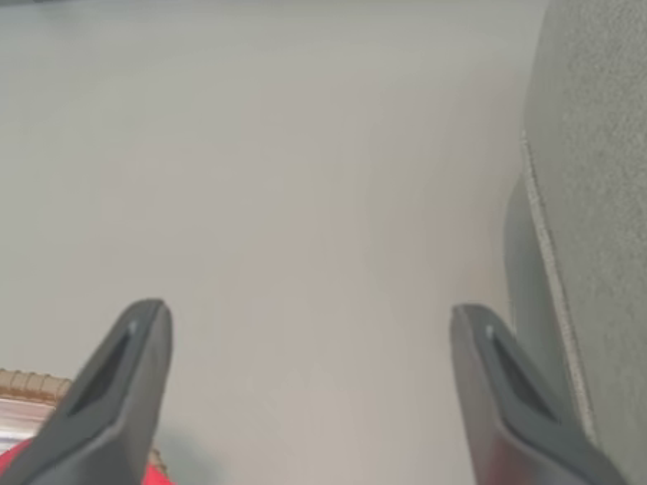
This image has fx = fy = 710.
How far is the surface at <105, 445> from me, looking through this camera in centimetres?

7.8 centimeters

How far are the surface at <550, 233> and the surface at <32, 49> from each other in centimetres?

48.3 centimeters

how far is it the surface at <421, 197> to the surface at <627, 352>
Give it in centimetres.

26.6 centimeters

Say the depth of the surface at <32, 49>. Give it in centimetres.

60.2 centimeters

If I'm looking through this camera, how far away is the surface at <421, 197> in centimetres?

48.6 centimeters

